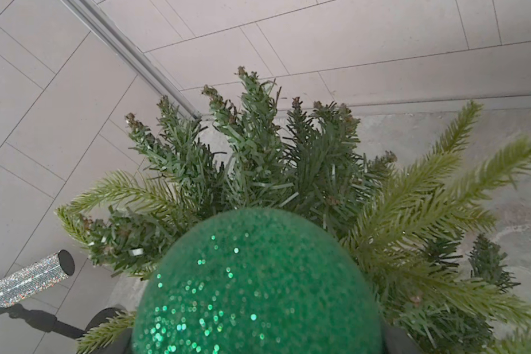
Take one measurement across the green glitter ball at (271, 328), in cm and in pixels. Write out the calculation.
Actual size ≈ 5.1 cm
Edges: (134, 328), (380, 328)
Size in the image = 380 − 134 = 246 px
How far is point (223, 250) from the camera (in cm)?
8.0
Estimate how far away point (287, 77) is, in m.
0.71
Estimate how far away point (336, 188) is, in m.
0.24
